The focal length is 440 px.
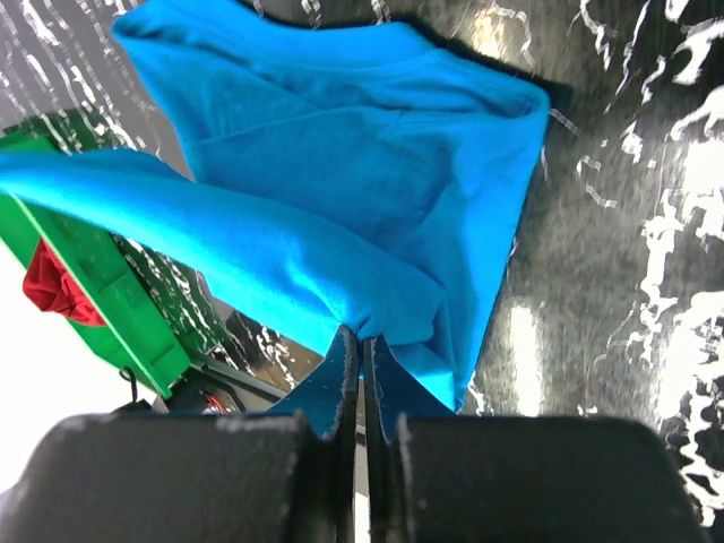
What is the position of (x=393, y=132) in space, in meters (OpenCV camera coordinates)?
(0.012, -0.067, 0.206)

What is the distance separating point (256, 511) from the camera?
3.0cm

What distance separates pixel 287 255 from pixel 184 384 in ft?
1.860

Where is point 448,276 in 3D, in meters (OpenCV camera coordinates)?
(0.043, 0.000, 0.231)

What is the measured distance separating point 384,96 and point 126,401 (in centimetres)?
93.6

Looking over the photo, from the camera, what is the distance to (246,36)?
222mm

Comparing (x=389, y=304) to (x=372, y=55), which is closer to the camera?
(x=389, y=304)

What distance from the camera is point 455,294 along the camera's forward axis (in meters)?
0.235

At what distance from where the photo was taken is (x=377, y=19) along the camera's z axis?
184mm

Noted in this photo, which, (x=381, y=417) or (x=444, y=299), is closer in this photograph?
(x=381, y=417)

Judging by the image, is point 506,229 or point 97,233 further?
point 97,233

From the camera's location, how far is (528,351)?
0.806 ft

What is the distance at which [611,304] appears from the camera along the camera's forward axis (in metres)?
0.199

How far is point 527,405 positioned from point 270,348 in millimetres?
268

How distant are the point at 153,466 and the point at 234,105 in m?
0.251

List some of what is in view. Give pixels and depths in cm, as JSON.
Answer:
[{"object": "blue cloth", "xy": [339, 170], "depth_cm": 23.3}, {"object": "red t-shirt", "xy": [51, 283], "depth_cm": 65.5}, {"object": "green bin", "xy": [108, 306], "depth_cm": 53.4}]

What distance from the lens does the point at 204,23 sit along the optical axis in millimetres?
230

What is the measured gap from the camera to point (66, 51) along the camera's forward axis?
1.128 ft
